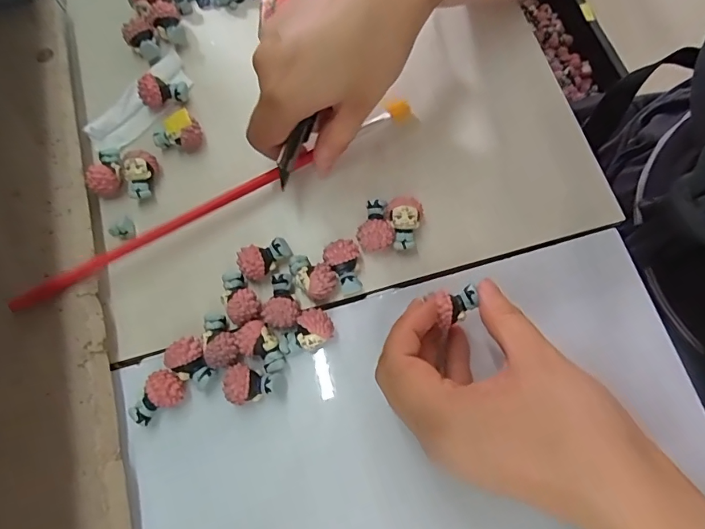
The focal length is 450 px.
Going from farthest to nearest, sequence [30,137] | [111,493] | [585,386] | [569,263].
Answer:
[30,137]
[569,263]
[111,493]
[585,386]

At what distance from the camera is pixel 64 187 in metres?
0.264

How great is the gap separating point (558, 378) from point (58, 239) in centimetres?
26.6

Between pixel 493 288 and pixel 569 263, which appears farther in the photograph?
pixel 569 263

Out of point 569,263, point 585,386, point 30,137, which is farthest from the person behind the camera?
point 30,137

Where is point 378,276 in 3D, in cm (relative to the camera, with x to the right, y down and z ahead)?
(1.4, 0.7, 25.4)

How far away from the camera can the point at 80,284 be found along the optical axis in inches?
9.68

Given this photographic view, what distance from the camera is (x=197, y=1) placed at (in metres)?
0.319

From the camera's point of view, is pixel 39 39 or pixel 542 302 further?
pixel 39 39

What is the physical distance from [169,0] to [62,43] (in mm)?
78

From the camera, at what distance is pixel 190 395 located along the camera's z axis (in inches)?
9.38

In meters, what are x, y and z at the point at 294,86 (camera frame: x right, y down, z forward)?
(-0.027, -0.083, 0.212)

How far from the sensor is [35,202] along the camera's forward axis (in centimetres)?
26.2

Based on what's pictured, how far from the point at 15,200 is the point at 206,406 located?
168 mm

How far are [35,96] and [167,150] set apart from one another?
0.090 metres

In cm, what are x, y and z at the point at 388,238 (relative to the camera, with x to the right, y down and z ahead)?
(2.0, -1.4, 24.7)

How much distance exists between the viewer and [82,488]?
0.216 meters

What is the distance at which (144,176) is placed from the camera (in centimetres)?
26.8

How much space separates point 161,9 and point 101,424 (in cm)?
26.0

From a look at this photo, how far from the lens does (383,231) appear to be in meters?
0.245

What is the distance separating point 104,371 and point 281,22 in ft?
0.650

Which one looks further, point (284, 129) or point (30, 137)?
point (30, 137)

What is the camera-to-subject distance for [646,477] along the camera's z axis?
162 millimetres
